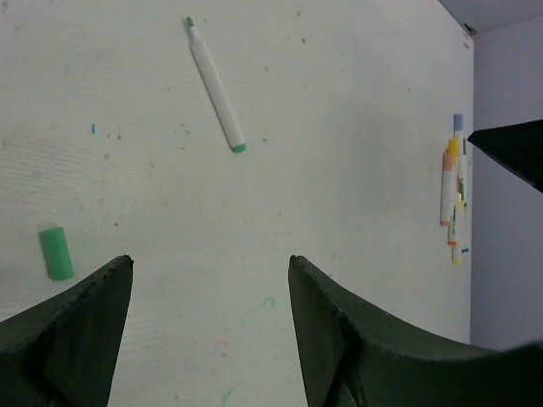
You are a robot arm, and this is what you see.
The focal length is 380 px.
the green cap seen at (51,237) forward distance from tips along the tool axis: 5.0 cm.
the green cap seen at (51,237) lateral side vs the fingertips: Left.
